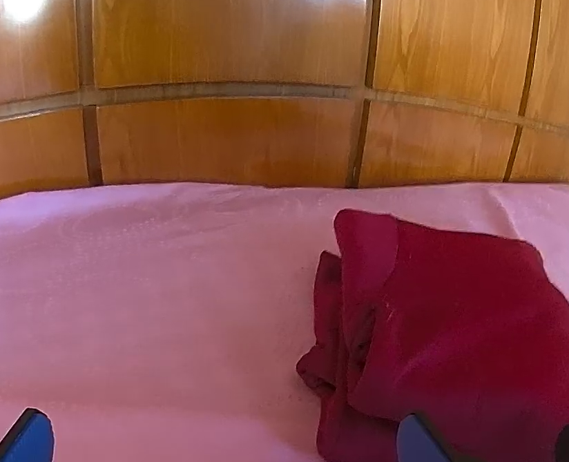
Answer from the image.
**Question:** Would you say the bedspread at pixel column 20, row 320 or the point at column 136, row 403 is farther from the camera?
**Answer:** bedspread at pixel column 20, row 320

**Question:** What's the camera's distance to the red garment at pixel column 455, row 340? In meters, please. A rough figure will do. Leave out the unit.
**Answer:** 0.25

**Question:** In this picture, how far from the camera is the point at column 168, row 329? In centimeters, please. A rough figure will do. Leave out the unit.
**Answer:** 32

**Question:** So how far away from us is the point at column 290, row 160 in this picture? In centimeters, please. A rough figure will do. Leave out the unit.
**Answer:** 61

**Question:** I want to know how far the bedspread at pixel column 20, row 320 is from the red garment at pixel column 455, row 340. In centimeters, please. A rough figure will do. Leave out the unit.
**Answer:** 34

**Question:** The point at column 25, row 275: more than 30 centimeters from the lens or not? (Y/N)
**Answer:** Y.

